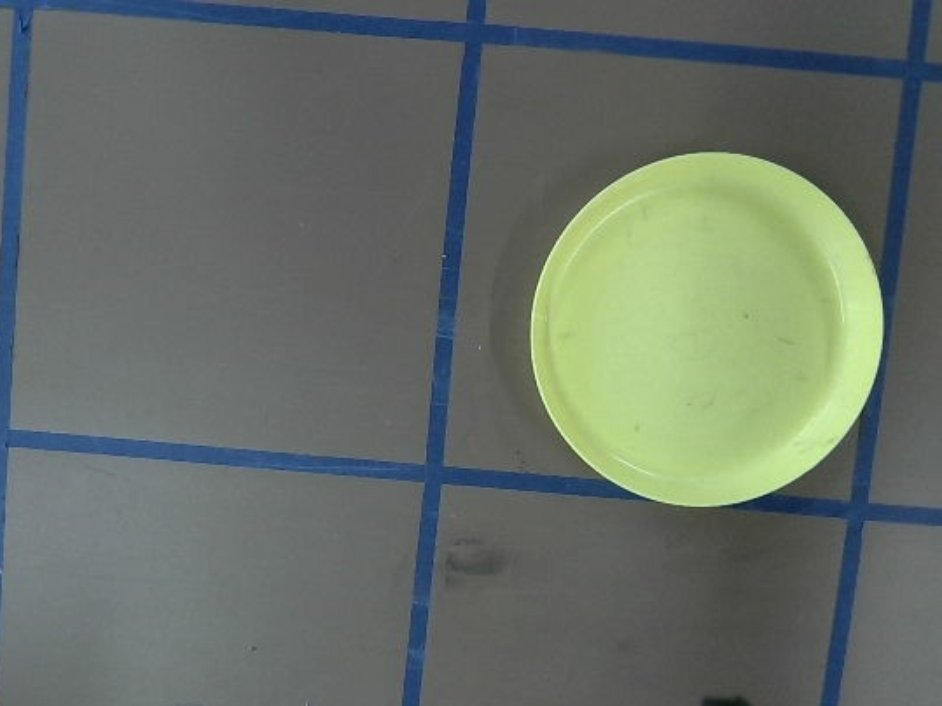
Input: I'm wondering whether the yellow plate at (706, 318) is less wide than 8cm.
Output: no
